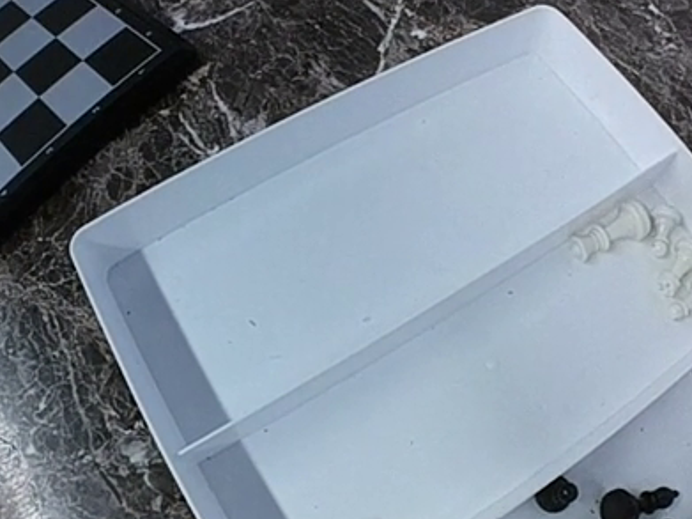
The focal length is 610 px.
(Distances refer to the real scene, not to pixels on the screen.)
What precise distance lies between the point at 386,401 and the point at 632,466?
112mm

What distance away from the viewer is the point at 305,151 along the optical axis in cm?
28.3

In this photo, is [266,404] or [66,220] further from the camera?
[66,220]

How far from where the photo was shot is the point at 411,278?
0.266 metres

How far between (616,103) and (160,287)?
24.0cm

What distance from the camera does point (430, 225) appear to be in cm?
27.6

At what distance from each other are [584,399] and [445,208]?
0.352ft

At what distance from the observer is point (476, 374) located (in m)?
0.248

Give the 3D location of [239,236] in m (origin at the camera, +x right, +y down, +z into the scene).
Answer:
(-0.048, -0.011, 0.274)

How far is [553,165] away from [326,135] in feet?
0.370

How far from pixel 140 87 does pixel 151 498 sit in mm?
202

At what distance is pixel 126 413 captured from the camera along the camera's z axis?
0.244 m

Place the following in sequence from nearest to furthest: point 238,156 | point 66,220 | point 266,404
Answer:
1. point 266,404
2. point 238,156
3. point 66,220

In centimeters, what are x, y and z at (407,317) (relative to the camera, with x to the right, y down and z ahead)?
(2.7, 2.5, 25.9)

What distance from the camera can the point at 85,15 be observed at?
0.316 m

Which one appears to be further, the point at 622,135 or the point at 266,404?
the point at 622,135

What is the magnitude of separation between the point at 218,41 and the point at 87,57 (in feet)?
0.245

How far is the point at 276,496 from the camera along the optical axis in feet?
0.752

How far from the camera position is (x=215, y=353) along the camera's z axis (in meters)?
0.253

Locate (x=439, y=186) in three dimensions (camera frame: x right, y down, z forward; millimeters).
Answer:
(44, -34, 283)

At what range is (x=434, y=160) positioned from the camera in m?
0.289

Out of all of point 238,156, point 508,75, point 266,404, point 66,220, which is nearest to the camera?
point 266,404

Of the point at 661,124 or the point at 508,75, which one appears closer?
the point at 661,124
